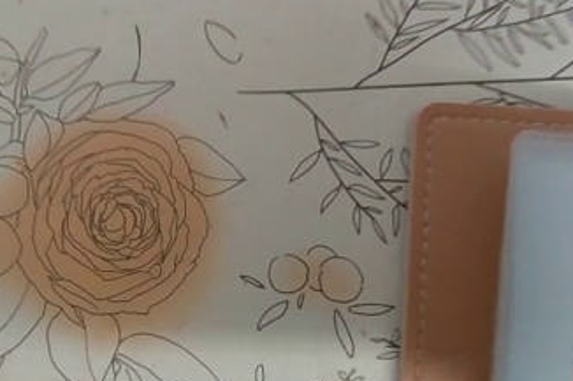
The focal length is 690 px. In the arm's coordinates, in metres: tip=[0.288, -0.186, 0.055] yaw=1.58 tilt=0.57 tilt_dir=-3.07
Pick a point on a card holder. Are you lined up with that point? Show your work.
Card holder: at (463, 143)
Spot straight below the gripper: (250, 294)
Offset right in the image ~ 0.044 m
Offset up in the image ~ 0.031 m
Image right, in the arm's axes = (cos(yaw), sin(yaw)) = (cos(1.58), sin(1.58)) = (-0.009, 1.000)
Image up, in the arm's axes = (-sin(yaw), cos(yaw)) = (-1.000, -0.009)
Move = offset right * image right + offset up * image up = 0.044 * (-0.009, 1.000) + 0.031 * (-1.000, -0.009) = (-0.031, 0.044) m
Target = tip + move = (0.288, -0.186) + (-0.031, 0.044) = (0.257, -0.142) m
Length of the move = sqrt((-0.031)**2 + 0.044**2) = 0.054 m
Lined up (within 0.02 m)? 0.054 >= 0.02, so no
